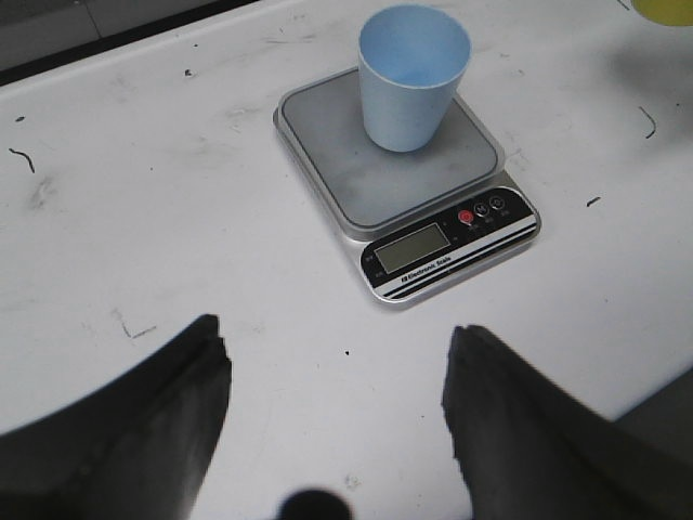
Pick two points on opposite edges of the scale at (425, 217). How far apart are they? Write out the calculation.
Real size ~ 14.5 cm
Edges: (328, 214), (483, 127)
Apparent size = sqrt((483 - 328)**2 + (214 - 127)**2) = 178 px
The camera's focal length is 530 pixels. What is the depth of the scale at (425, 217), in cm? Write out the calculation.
Depth = focal length * real size / apparent size = 530 * 14.5 / 178 = 43.2 cm
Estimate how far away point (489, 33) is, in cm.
53.4
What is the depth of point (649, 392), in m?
0.369
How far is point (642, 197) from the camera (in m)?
0.445
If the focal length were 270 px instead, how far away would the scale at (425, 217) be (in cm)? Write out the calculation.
Depth = focal length * real size / apparent size = 270 * 14.5 / 178 = 22.0 cm
